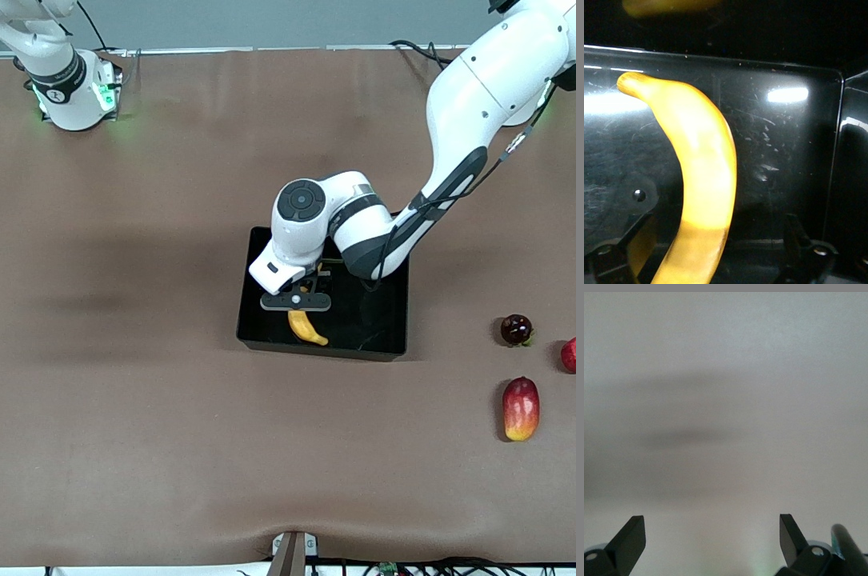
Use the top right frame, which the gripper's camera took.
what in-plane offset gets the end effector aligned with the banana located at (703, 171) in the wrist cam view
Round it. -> 0.01 m to the left, 0.05 m up
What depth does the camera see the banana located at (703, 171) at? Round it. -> roughly 0.14 m
